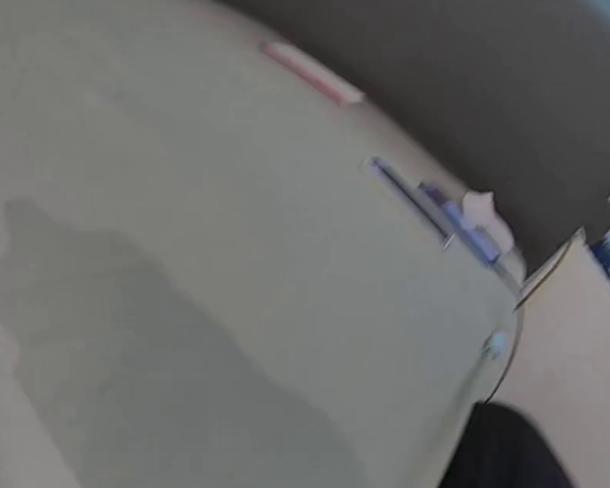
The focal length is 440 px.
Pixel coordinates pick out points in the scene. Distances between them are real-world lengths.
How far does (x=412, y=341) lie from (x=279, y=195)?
16.9cm

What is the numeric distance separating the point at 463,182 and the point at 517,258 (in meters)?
0.19

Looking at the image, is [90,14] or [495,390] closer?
[495,390]

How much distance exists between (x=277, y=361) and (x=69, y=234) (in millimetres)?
142

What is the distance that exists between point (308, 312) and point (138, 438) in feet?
0.53

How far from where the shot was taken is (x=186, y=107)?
435 mm

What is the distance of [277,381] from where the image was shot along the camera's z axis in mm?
241

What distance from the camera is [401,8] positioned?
90.5 centimetres

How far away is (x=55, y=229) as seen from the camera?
0.22 m

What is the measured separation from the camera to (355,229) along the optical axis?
17.58 inches

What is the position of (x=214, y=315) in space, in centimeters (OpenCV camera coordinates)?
(-5.1, 4.0, 24.6)

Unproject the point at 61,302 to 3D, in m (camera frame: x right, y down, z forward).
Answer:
(-0.117, 0.026, 0.189)

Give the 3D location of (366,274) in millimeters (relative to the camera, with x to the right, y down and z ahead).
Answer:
(54, 25, 395)

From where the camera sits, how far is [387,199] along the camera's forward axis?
57.5 cm

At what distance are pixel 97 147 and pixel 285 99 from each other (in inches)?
15.50

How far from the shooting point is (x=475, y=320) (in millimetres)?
497

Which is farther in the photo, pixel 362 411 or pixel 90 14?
pixel 90 14

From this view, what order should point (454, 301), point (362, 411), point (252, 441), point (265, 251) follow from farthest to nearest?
point (454, 301) → point (265, 251) → point (362, 411) → point (252, 441)

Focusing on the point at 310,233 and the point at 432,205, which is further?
the point at 432,205

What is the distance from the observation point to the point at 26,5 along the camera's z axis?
46.5 cm

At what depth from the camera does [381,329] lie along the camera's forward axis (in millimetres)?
349

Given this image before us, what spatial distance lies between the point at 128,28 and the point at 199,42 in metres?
0.13

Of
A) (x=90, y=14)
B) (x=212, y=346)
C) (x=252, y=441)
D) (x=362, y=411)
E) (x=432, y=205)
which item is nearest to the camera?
(x=252, y=441)
